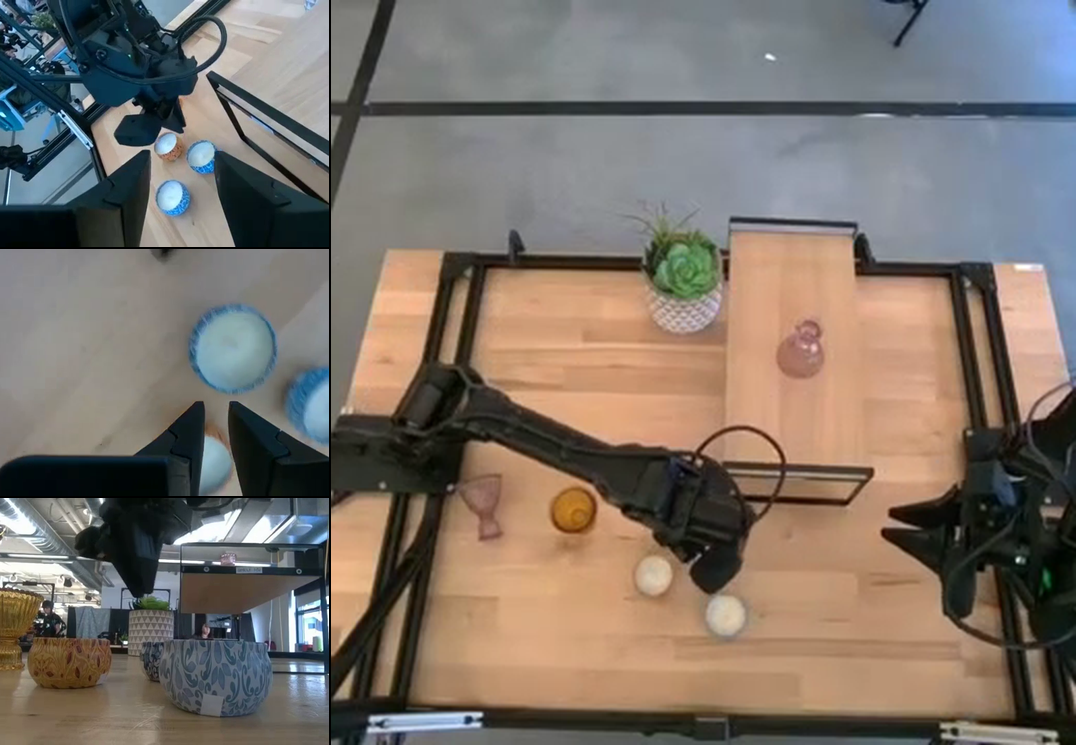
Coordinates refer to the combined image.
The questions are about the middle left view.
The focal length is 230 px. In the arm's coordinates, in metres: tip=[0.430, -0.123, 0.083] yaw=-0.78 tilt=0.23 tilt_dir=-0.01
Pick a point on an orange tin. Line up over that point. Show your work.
Orange tin: pixel (210, 454)
Going straight down, the gripper lands at: (189, 375)
Gap right in the image ≈ 0.010 m
Gap up in the image ≈ -0.052 m
Image right, in the arm's axes = (cos(yaw), sin(yaw)) = (cos(-0.78), sin(-0.78)) = (0.711, -0.703)
Image up, in the arm's axes = (-sin(yaw), cos(yaw)) = (0.703, 0.711)
Move = gap right · image right + gap up · image up = 0.010 · (0.711, -0.703) + (-0.052) · (0.703, 0.711) = (-0.029, -0.044) m
New position = tip + move = (0.430, -0.123) + (-0.029, -0.044) = (0.401, -0.167) m
Length of the move = √((-0.029)² + (-0.044)²) = 0.053 m
Lined up to begin with (within 0.02 m)? 0.053 ≥ 0.02, so no
